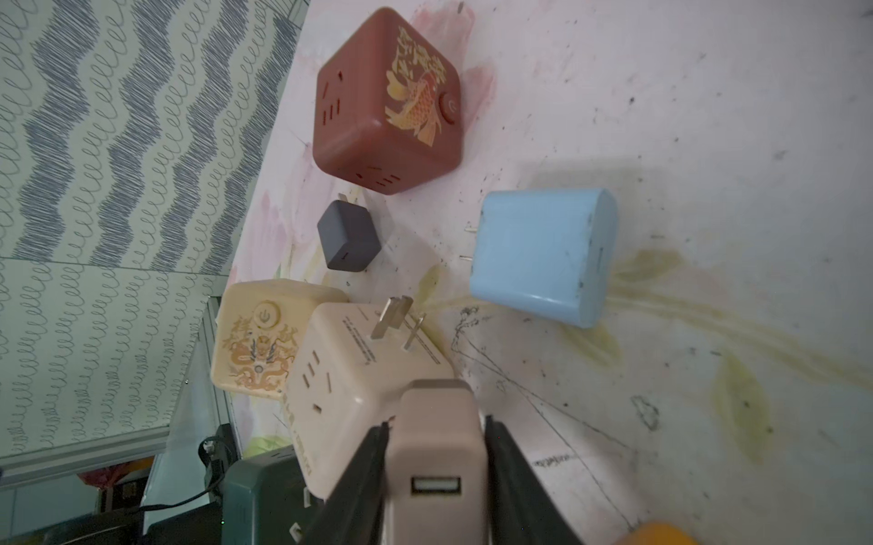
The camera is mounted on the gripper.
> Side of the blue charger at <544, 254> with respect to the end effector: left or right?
Right.
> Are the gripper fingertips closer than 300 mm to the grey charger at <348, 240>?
Yes.
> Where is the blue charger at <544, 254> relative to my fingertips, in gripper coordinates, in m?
Right by 0.036 m / up by 0.046 m / forward by 0.029 m.
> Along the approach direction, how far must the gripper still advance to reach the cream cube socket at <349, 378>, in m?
0.023 m.
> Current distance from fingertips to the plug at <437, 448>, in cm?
1.7 cm.
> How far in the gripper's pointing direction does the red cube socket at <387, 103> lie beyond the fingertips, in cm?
7.8 cm.
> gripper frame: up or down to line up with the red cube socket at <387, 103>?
Up.
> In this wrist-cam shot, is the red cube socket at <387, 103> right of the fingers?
No.
